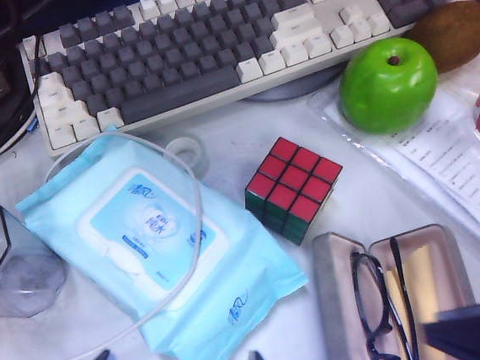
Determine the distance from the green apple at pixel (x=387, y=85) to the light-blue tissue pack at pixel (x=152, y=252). 23.3 centimeters
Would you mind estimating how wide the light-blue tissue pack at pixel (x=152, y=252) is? 11.8 centimeters
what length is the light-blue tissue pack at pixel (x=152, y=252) 21.4 centimeters
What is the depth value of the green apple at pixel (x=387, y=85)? 31.2 centimeters
